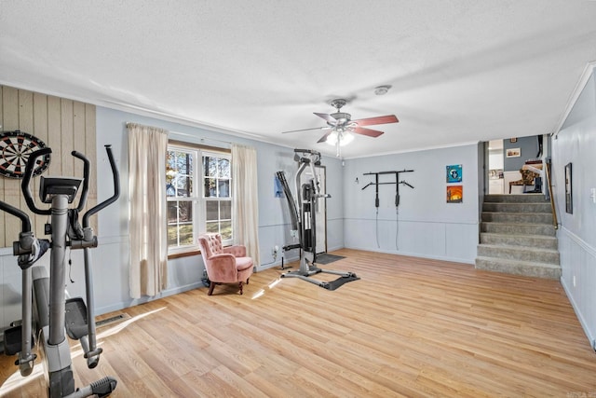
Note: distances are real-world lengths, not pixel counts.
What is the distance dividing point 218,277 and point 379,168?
494cm

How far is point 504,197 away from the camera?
21.8ft

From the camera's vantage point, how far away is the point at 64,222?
1.79 metres

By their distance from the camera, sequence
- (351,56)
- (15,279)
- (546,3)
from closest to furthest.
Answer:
(546,3)
(351,56)
(15,279)

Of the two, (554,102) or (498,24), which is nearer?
(498,24)

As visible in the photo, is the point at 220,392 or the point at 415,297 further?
the point at 415,297

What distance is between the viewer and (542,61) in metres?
2.38

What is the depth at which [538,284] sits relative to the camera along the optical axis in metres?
4.38

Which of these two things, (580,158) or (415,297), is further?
(415,297)

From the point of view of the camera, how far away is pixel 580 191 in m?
2.96

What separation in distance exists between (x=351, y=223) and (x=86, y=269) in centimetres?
655

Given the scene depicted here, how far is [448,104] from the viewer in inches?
137

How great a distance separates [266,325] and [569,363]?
108 inches

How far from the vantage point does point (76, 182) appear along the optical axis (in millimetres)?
1838

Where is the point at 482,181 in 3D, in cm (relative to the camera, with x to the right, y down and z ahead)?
(432, -41, 640)

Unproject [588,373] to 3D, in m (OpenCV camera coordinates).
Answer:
(2.29, 1.37, 2.16)

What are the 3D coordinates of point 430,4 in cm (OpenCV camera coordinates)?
(81, -118, 167)

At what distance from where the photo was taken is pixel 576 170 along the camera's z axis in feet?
10.1

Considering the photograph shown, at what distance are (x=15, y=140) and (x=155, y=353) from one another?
255 centimetres

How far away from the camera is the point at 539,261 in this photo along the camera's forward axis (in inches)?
196

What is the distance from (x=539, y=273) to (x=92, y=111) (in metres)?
7.24

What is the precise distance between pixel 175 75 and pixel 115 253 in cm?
235

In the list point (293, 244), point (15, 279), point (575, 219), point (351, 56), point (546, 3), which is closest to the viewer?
point (546, 3)
